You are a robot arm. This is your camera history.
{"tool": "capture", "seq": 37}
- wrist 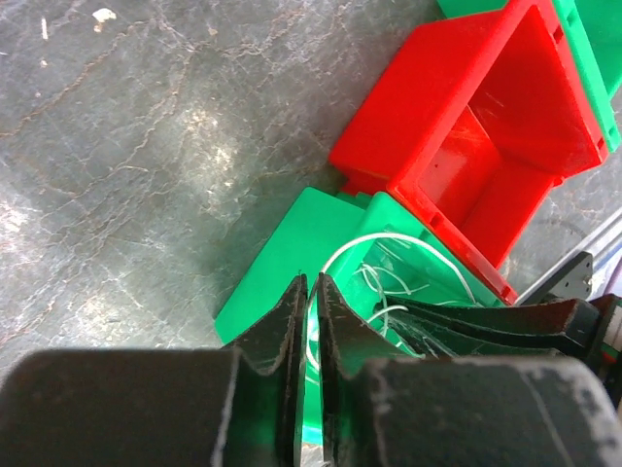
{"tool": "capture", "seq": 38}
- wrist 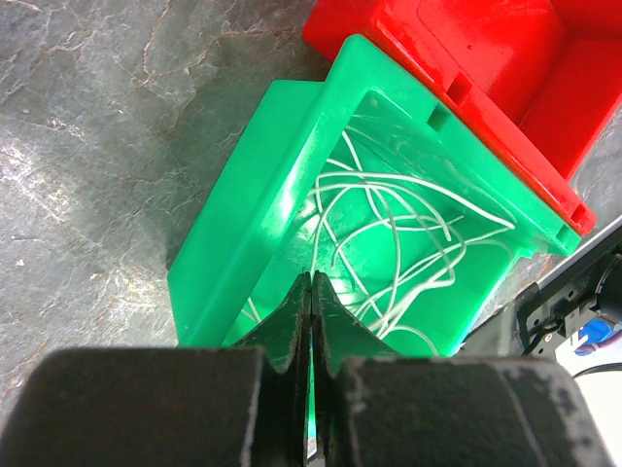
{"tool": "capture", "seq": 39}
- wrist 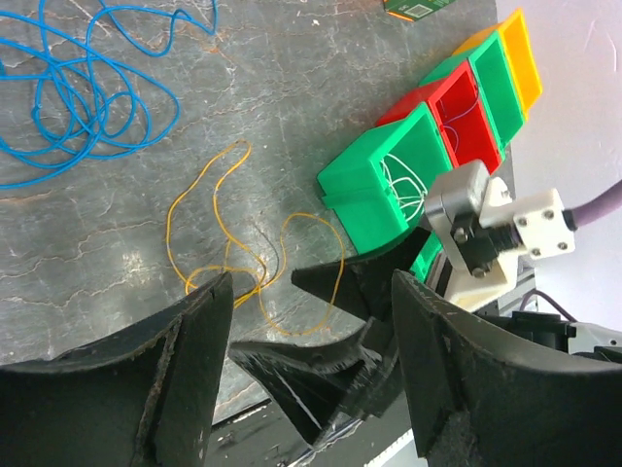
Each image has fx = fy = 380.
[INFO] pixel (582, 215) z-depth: 137 millimeters
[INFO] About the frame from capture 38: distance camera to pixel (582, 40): 220 millimeters
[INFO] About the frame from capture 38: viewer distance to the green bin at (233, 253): 103 millimeters
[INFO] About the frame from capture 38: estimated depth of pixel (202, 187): 169 millimeters
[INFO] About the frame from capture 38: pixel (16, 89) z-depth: 130 millimeters
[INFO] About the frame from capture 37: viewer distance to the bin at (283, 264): 205 millimeters
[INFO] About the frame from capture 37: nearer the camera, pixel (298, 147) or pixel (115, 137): pixel (115, 137)
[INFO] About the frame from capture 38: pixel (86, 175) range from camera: 148 millimeters
